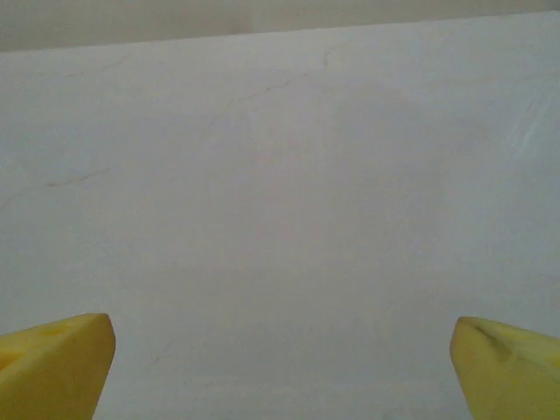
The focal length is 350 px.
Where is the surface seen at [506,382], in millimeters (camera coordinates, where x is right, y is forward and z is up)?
(50, 74, -38)

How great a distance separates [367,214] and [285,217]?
0.048m

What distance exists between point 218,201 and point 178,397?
0.369ft

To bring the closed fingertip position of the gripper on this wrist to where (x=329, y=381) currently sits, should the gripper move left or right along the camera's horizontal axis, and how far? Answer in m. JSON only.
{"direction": "right", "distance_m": 0.020}

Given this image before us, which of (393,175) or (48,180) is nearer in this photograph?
(393,175)

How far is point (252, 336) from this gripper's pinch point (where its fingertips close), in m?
0.073

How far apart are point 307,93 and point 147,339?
0.730 ft

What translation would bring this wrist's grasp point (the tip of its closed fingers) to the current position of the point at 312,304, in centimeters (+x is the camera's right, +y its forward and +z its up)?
(1.5, 7.4, -1.3)

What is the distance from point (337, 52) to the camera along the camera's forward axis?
1.087 feet

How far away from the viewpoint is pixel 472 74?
0.287 meters

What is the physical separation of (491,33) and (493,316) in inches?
11.82

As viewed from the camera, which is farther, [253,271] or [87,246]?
[87,246]

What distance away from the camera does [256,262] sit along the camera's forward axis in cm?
18.6

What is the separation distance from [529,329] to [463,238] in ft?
0.170

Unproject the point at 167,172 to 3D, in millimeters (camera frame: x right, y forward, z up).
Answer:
(-78, 241, 26)

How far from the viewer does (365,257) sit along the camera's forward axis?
183 mm

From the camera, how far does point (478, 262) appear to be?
0.573ft

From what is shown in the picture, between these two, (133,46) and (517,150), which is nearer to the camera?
(517,150)

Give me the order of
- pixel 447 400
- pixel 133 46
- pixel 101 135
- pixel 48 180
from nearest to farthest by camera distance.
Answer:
pixel 447 400 → pixel 48 180 → pixel 101 135 → pixel 133 46

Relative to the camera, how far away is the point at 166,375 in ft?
0.501

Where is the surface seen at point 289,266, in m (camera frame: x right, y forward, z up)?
(0.006, 0.183, -0.030)

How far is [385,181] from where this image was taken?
0.713 feet

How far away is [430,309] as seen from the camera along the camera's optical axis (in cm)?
16.1

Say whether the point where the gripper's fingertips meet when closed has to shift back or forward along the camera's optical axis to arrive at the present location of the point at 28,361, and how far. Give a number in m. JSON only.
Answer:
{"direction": "back", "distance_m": 0.028}

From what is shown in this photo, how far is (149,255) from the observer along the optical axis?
0.196 meters

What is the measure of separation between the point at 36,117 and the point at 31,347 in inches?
12.03

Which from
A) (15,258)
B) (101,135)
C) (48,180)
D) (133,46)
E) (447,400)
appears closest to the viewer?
(447,400)
